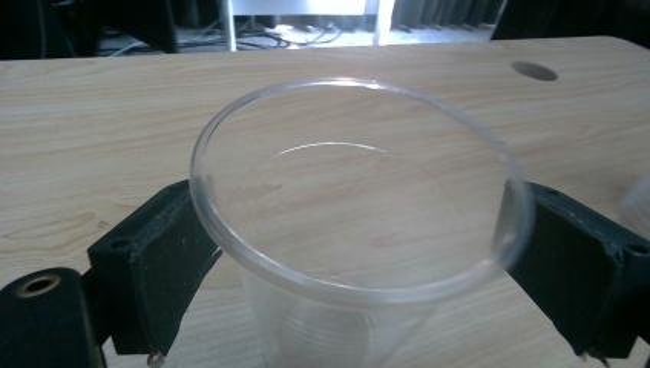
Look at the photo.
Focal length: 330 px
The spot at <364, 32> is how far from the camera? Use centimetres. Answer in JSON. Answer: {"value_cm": 204.3}
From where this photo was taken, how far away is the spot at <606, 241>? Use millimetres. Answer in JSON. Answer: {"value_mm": 64}
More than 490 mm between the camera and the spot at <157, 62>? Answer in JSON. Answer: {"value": false}
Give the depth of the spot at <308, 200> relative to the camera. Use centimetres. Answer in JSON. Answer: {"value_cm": 18.8}
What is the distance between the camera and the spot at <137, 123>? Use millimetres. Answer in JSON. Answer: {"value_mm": 227}
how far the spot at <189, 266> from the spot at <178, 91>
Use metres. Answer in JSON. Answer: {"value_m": 0.221}
